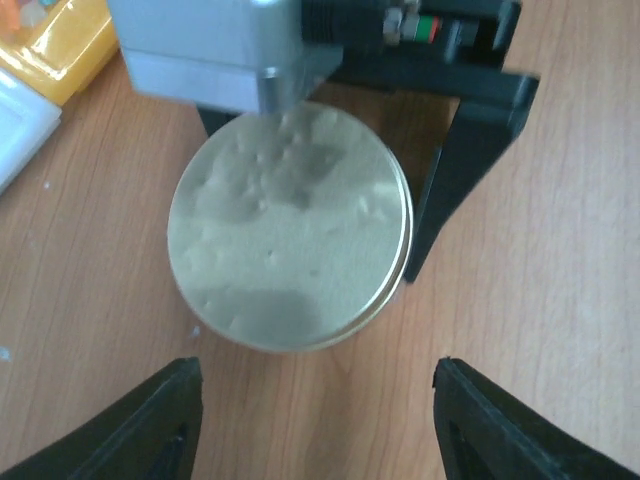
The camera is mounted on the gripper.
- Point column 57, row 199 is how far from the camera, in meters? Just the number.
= 0.234
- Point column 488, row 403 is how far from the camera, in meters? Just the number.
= 0.068
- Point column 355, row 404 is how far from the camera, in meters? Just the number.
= 0.173
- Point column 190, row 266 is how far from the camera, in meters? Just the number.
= 0.130
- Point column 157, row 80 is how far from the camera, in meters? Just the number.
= 0.082
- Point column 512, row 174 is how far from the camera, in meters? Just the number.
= 0.176
